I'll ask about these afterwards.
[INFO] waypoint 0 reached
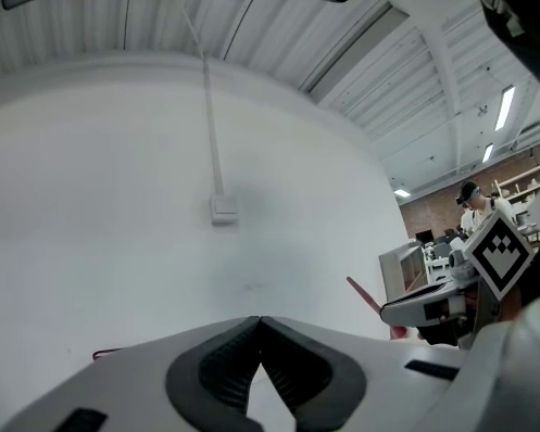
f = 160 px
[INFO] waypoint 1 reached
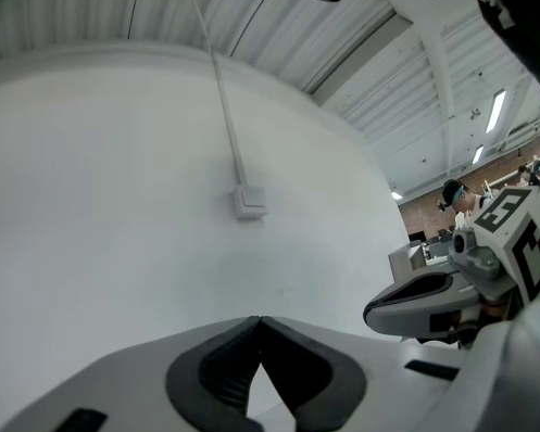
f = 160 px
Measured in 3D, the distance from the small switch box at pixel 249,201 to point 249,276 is 19.4 cm.
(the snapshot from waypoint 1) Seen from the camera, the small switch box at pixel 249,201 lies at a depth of 42.7 cm.
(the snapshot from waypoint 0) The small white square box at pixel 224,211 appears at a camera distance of 48.8 cm.
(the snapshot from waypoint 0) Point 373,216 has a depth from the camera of 114.2 cm.
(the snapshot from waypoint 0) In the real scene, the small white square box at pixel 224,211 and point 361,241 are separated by 82.9 cm, point to point.
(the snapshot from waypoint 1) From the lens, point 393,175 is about 320.2 cm away.
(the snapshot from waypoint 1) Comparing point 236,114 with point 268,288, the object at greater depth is point 236,114.
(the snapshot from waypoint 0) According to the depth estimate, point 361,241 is 91.8 cm from the camera.
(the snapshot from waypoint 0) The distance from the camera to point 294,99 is 116.0 cm.
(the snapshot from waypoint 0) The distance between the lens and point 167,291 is 35.8 cm.
